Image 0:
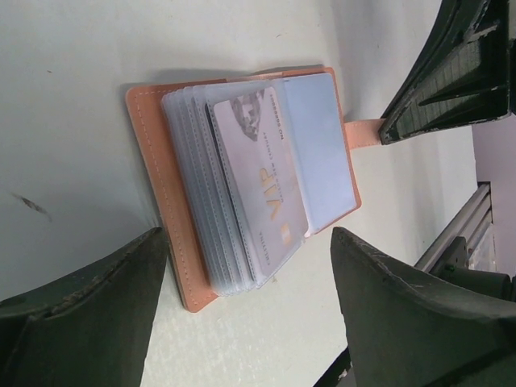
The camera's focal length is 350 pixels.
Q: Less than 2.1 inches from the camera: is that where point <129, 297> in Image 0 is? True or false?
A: False
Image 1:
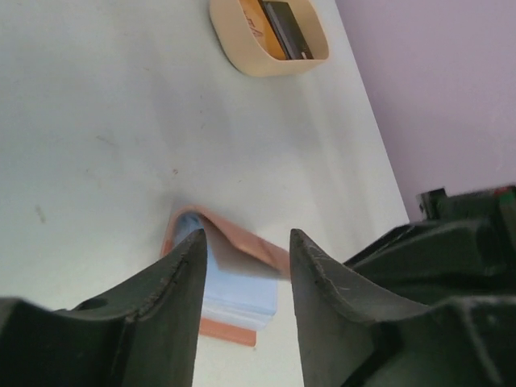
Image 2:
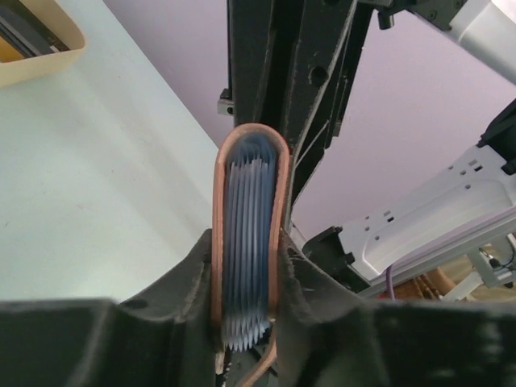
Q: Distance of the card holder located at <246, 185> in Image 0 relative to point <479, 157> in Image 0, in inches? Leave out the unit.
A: 24.1
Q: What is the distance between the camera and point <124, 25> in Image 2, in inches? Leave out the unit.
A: 26.9
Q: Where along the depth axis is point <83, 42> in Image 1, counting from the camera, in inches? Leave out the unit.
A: 9.5
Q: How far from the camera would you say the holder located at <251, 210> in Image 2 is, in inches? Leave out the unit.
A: 4.4
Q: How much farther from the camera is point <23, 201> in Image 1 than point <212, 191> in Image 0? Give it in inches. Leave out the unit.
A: 1.4
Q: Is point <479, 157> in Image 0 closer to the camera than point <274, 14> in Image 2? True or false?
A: False
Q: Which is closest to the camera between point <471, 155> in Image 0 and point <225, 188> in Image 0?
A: point <225, 188> in Image 0
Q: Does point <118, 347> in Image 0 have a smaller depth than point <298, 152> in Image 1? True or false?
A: True
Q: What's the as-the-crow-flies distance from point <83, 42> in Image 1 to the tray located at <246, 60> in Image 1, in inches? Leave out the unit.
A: 6.3
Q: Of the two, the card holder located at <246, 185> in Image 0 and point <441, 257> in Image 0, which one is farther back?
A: point <441, 257> in Image 0
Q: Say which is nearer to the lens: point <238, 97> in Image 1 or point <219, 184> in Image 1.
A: point <219, 184> in Image 1
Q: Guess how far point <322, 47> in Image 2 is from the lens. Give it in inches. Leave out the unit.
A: 5.9
